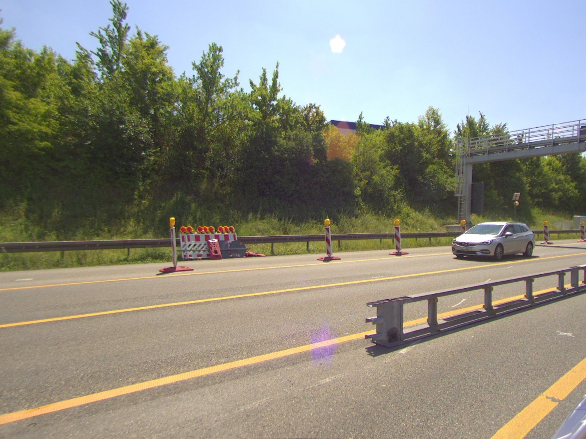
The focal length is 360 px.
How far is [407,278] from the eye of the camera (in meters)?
9.37

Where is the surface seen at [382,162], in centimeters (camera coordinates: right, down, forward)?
(762, -468, 3051)

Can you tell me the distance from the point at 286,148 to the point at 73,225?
12.8m

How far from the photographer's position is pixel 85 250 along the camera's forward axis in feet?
46.6

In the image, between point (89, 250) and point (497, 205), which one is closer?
point (89, 250)

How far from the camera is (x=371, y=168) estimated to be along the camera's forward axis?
29621 mm

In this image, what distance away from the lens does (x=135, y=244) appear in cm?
1325

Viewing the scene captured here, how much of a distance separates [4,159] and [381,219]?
2170 centimetres

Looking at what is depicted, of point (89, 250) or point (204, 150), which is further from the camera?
point (204, 150)

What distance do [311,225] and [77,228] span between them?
11.9 metres

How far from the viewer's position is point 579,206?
4982cm

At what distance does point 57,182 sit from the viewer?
58.1ft

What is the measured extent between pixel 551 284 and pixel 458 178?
2622 centimetres

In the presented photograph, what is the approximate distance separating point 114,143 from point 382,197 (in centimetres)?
1898

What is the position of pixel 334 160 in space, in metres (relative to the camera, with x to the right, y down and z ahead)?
(3.16, -4.24, 27.10)

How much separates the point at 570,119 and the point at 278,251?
2118 centimetres

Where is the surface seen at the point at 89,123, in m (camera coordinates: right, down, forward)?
(-9.77, -4.47, 17.82)

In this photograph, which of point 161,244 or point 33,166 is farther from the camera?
point 33,166

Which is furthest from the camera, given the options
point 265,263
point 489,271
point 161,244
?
point 161,244

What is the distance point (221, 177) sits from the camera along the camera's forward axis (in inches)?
911

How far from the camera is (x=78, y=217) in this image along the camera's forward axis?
16.4 metres

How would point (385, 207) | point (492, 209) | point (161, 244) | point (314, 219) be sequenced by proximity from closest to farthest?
point (161, 244)
point (314, 219)
point (385, 207)
point (492, 209)

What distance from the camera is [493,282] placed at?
861 cm
